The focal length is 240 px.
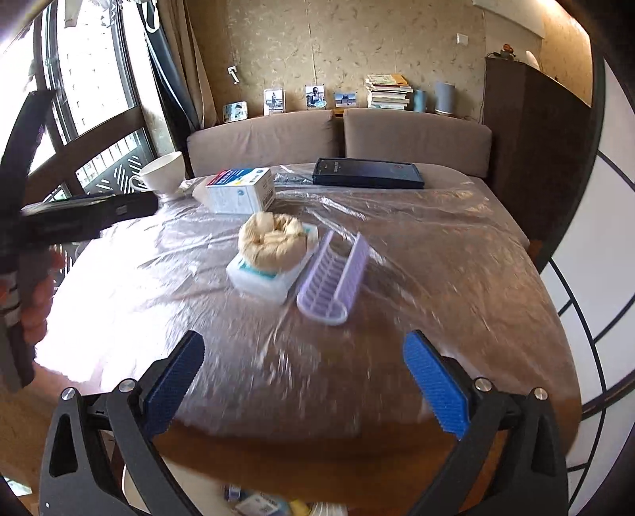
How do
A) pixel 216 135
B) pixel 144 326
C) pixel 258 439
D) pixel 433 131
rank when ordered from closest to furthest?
pixel 258 439, pixel 144 326, pixel 433 131, pixel 216 135

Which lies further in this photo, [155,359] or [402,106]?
[402,106]

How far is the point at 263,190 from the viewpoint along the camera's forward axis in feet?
0.950

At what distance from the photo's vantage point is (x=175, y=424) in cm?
13.5

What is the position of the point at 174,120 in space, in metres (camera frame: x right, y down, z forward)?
(-0.838, -0.933, 1.173)

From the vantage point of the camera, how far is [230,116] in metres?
1.352

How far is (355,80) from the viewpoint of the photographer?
47.06 inches

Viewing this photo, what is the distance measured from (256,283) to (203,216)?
18.0 centimetres

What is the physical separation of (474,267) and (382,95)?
1.430 metres

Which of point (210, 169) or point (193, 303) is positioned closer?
point (193, 303)

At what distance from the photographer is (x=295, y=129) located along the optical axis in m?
1.213

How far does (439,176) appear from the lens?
1.081 feet

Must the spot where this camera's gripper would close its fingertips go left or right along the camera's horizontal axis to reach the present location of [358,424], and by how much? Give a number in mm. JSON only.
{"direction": "right", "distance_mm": 32}

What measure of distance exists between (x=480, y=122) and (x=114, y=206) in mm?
2008

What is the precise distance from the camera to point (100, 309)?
0.712 feet

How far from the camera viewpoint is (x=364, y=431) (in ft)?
0.414

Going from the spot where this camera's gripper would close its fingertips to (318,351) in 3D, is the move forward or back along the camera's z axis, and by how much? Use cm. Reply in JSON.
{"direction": "forward", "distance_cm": 4.1}

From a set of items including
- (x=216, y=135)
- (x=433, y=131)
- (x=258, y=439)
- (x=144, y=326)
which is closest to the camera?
(x=258, y=439)

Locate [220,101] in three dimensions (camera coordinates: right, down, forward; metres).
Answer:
(-0.593, -1.145, 1.316)

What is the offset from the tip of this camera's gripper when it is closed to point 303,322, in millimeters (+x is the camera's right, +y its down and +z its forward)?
(-4, 6, 59)

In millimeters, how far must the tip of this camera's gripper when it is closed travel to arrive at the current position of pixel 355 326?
63

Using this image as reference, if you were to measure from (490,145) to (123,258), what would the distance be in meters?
1.764

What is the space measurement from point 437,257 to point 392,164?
19.2 centimetres

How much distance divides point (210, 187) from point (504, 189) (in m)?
1.619

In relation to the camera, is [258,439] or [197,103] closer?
[258,439]

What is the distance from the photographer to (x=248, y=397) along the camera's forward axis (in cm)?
15.0

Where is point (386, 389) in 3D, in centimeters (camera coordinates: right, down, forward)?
(5.3, 8.1, 14.4)
